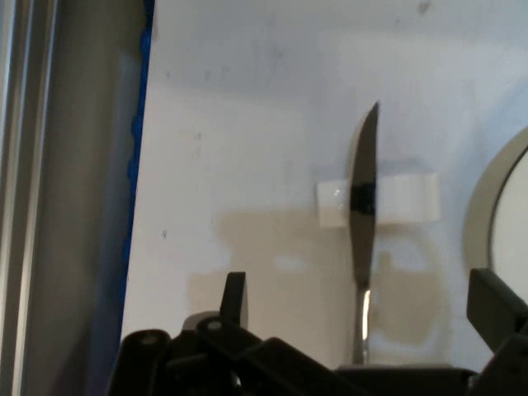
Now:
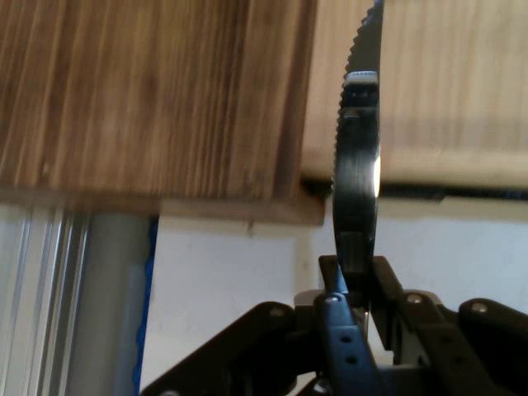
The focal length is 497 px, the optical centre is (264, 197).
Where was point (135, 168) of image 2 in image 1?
out of view
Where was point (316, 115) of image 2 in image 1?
out of view
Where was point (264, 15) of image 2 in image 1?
out of view
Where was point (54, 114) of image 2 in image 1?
out of view
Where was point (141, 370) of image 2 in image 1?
[143, 132]
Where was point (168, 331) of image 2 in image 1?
[180, 82]
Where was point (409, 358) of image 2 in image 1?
on the gripper
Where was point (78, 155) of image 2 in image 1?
out of view
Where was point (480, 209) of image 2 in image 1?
out of view
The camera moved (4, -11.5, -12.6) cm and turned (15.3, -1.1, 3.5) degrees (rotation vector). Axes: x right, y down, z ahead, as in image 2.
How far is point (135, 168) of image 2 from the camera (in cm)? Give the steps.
Same point in image 1: out of view, so can't triangulate
Estimated depth: about 38.1 cm
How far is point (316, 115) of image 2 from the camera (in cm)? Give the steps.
Same point in image 1: out of view, so can't triangulate
Estimated depth: about 46.7 cm
